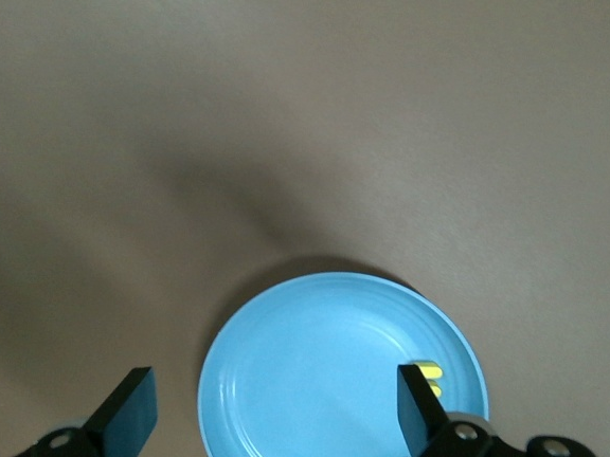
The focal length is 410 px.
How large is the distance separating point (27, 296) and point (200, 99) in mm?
203

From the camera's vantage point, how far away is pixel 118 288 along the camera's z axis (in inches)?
12.12

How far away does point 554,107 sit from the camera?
10.68 inches

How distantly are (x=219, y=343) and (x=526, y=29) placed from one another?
0.968ft

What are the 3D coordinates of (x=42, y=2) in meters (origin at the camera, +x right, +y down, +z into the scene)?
(-0.189, -0.163, 0.290)

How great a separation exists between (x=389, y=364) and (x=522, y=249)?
12.3 centimetres

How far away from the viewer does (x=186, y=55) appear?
28.6 cm

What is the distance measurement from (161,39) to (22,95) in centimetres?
11.3

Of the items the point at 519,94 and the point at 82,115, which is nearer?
the point at 519,94

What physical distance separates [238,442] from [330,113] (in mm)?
247

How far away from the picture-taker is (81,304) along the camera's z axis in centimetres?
31.2

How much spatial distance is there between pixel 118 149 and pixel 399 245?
0.705 ft

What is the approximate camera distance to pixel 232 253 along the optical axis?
0.978 feet

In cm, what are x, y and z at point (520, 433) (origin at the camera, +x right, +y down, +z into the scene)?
(15.6, 14.8, 29.6)

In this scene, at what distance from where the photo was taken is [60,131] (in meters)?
0.299

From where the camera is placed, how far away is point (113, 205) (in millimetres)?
301

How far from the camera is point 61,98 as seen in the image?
0.296 metres

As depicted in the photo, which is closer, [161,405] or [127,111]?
[127,111]

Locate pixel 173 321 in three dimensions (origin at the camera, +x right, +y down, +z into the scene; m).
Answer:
(-0.099, 0.069, 0.307)

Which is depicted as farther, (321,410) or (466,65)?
(321,410)

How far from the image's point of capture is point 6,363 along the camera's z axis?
12.69 inches
